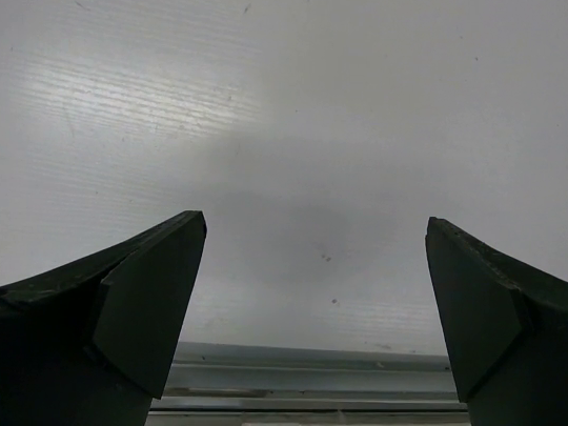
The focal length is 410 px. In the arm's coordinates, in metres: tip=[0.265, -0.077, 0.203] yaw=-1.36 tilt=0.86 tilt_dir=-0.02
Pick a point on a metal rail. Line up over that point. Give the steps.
Metal rail: pixel (308, 359)
Going straight down, the gripper lands at: (262, 184)
Offset right in the image: about 0.039 m
Offset up in the image: about -0.156 m
Image right, in the arm's axes = (cos(yaw), sin(yaw)) = (cos(-1.36), sin(-1.36)) = (0.209, -0.978)
Image up, in the arm's axes = (-sin(yaw), cos(yaw)) = (0.978, 0.209)
Move = offset right * image right + offset up * image up = 0.039 * (0.209, -0.978) + (-0.156) * (0.978, 0.209) = (-0.144, -0.071) m
Target = tip + move = (0.265, -0.077) + (-0.144, -0.071) = (0.121, -0.148) m
Distance to move = sqrt((-0.144)^2 + (-0.071)^2) = 0.161 m
Lined up before moving (within 0.02 m)? 0.161 >= 0.02, so no
